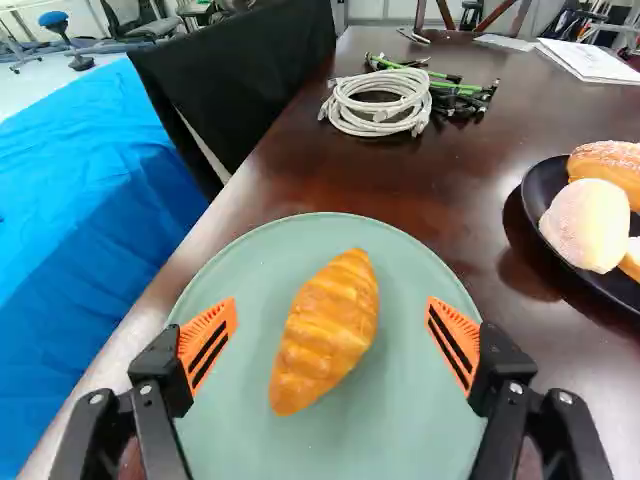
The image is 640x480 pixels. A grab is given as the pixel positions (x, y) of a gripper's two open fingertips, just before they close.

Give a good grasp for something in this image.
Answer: [[281, 309], [389, 332]]

